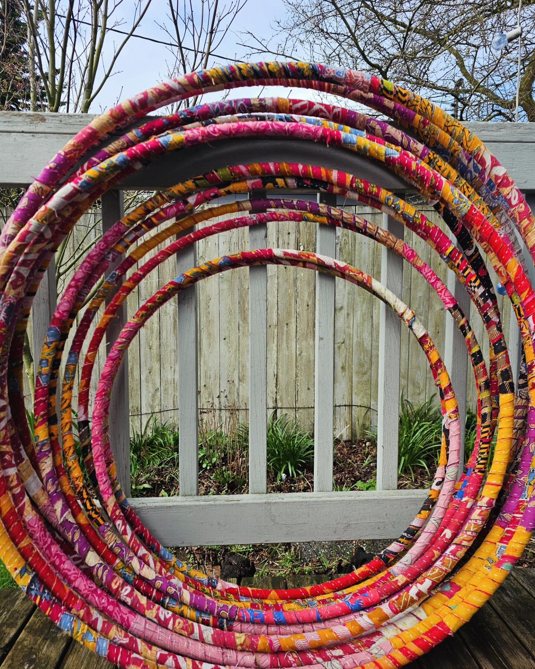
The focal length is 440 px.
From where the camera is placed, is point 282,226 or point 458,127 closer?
point 458,127

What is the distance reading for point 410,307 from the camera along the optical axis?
11.3 ft

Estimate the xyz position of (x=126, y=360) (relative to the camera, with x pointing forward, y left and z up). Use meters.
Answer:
(1.19, 0.38, -0.07)

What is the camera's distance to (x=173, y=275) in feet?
10.2

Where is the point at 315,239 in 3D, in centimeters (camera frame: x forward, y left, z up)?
(323, -35, 70)

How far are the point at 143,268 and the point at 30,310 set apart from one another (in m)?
0.28

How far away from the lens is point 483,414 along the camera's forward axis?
108 centimetres

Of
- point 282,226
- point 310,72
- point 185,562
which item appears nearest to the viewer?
point 310,72

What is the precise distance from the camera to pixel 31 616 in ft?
3.63

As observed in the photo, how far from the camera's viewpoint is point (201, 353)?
322 cm

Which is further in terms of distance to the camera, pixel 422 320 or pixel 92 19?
pixel 422 320

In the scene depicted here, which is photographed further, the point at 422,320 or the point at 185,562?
the point at 422,320

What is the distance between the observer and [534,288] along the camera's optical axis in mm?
1285

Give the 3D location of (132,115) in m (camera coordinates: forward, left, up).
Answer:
(0.89, 0.27, 0.44)

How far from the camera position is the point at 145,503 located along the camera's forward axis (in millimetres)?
1213

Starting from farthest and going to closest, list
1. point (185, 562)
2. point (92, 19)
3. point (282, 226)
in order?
point (282, 226), point (185, 562), point (92, 19)

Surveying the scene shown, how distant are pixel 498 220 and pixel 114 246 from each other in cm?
93

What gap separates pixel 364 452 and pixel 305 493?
1.98 m

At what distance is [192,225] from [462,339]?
802mm

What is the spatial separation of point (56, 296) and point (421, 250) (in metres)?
2.71

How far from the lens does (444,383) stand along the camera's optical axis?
1.07 m

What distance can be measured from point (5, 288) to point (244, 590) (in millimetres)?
943

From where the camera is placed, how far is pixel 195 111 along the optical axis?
3.09ft
